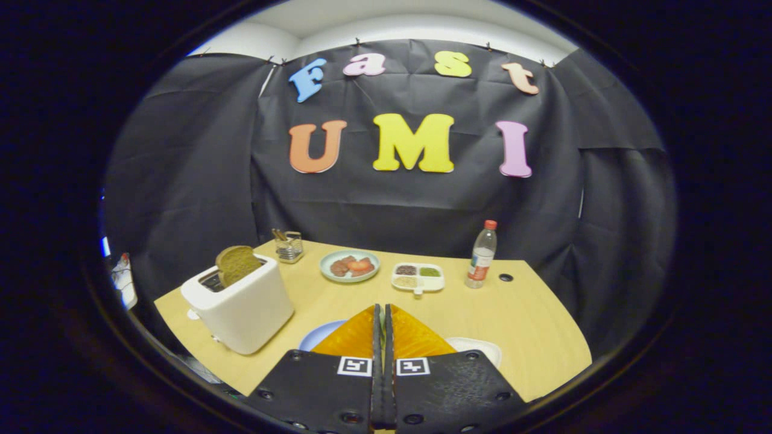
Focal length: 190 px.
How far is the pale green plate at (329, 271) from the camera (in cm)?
64.0
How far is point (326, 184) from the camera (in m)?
0.89
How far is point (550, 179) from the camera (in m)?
0.69
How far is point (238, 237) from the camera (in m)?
0.86
